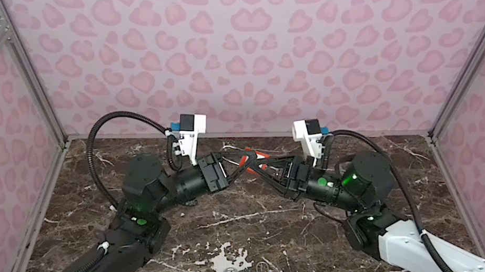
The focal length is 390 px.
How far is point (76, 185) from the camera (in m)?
1.11
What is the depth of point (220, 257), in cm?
96.8
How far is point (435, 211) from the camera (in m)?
1.05
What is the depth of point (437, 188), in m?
1.10
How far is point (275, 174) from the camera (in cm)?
69.9
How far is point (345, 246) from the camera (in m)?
0.99
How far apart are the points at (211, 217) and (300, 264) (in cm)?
25.6
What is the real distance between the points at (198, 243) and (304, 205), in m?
0.31
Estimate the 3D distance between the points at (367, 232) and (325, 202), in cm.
8.7
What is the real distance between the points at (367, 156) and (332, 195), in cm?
9.2
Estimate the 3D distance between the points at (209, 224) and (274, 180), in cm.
39.8
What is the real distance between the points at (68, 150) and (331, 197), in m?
0.87
